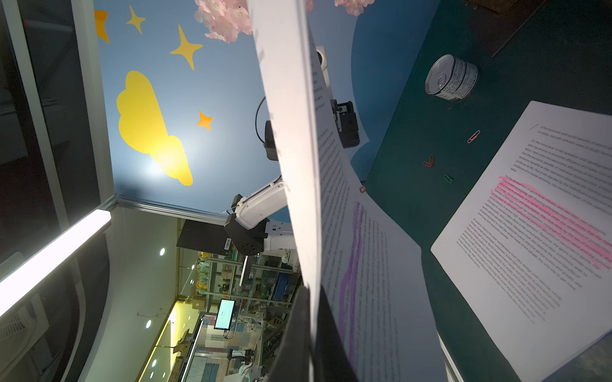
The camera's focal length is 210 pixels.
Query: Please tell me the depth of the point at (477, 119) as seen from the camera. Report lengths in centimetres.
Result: Roughly 41.9 centimetres.
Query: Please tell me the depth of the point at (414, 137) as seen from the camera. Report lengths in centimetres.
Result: Roughly 60.0 centimetres.
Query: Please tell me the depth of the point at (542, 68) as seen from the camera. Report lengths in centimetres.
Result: Roughly 32.6 centimetres.
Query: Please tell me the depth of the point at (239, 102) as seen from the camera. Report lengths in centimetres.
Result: Roughly 74.6 centimetres.
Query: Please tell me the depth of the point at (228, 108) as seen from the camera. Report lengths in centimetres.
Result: Roughly 75.0 centimetres.
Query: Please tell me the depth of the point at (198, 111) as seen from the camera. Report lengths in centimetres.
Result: Roughly 74.9 centimetres.
